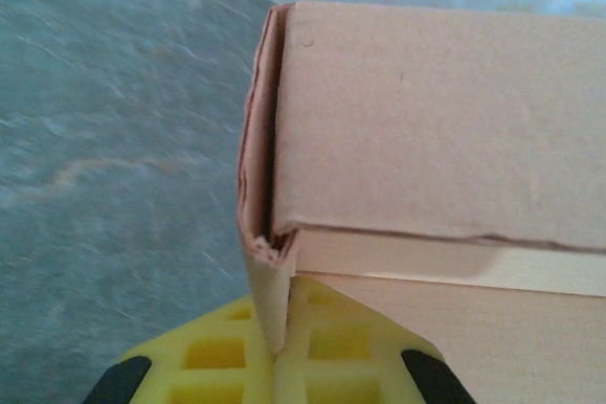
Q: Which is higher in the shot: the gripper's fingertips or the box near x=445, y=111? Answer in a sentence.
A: In the shot, the box near x=445, y=111 appears higher than the gripper's fingertips.
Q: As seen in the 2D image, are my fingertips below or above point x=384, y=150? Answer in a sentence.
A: In the 2D image, the fingertips are below point x=384, y=150.
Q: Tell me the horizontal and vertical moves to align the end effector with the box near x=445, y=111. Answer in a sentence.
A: 2.2 cm to the right and 5.3 cm up should do it.
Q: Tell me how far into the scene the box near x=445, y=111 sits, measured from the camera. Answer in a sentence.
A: I'd say 5.4 cm.
